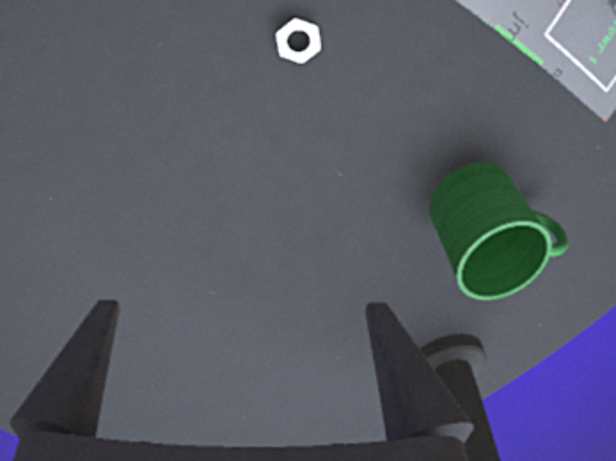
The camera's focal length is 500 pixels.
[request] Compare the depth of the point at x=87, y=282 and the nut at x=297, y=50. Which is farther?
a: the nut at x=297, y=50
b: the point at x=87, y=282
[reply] b
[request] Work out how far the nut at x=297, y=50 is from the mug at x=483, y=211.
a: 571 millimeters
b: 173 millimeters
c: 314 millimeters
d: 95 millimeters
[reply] b
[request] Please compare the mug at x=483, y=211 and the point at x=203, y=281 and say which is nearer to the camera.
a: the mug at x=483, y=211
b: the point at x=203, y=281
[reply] a
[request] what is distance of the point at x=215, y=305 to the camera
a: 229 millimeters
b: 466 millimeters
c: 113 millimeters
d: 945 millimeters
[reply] b
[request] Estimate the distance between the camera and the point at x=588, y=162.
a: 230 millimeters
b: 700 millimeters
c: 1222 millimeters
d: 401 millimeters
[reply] d
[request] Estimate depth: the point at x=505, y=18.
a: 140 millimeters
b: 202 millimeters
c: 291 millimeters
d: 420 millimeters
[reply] c
